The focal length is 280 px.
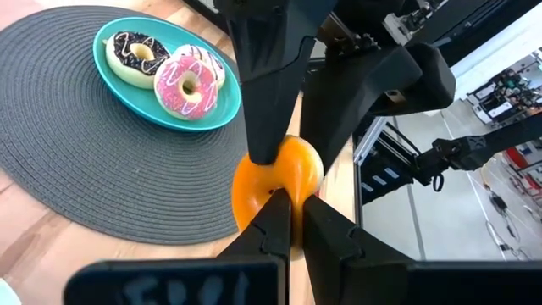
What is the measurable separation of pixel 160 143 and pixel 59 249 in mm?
156

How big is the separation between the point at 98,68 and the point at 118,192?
0.151m

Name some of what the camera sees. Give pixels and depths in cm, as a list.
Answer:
- pink donut (187,85): 36.9 cm
- teal plate (111,34): 36.1 cm

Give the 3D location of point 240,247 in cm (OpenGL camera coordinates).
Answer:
(-0.7, -2.1, -6.3)

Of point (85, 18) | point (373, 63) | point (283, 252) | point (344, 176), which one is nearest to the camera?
point (283, 252)

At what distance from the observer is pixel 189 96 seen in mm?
367

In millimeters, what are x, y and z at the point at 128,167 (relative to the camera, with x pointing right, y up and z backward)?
(-164, -12, -308)

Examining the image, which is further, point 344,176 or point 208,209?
point 344,176

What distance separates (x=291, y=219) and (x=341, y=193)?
469 mm

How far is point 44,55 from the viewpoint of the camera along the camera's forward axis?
12.53 inches

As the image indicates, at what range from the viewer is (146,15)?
465 mm

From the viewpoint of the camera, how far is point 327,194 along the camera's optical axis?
1.660 ft

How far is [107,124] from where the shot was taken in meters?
0.319

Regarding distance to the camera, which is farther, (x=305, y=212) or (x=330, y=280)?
(x=305, y=212)

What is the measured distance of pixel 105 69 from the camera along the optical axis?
12.92 inches

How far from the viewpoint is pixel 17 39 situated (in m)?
0.310

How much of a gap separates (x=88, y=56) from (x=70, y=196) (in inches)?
7.83

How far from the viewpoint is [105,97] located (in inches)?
13.24
